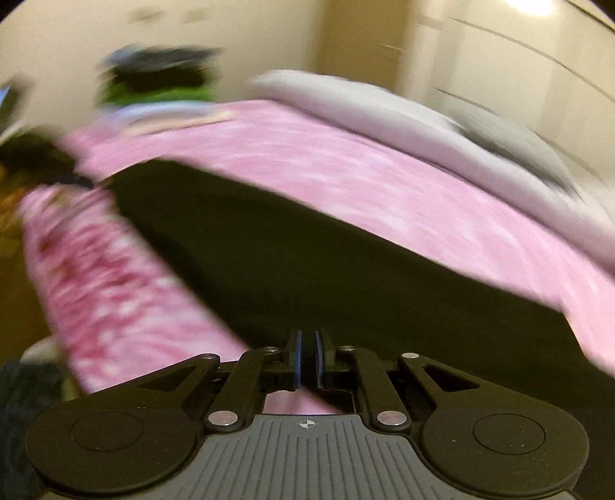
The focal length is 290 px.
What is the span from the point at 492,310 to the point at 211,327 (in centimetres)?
24.5

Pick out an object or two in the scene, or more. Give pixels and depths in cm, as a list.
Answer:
- black garment (308, 250): 25.6 cm

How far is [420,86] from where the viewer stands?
5.582 ft

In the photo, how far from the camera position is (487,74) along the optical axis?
1360 mm

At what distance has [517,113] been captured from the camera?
4.501 ft

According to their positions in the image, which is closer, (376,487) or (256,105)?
(376,487)

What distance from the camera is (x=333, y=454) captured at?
0.154 feet

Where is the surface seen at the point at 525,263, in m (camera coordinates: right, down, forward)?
(0.355, -0.007, 0.373)

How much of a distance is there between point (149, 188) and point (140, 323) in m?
0.20

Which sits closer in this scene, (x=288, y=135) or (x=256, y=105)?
(x=288, y=135)

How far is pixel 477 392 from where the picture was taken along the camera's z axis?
61 mm

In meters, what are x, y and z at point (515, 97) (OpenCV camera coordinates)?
(1.420, -1.164, 1.323)

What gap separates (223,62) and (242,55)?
0.559 ft

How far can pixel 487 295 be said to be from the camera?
246mm

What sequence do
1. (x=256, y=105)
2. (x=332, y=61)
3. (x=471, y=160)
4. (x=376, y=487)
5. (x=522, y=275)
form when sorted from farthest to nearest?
1. (x=332, y=61)
2. (x=256, y=105)
3. (x=471, y=160)
4. (x=522, y=275)
5. (x=376, y=487)

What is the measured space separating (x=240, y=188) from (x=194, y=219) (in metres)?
0.07

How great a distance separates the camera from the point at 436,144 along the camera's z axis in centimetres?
65.7

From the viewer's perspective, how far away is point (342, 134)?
728 millimetres
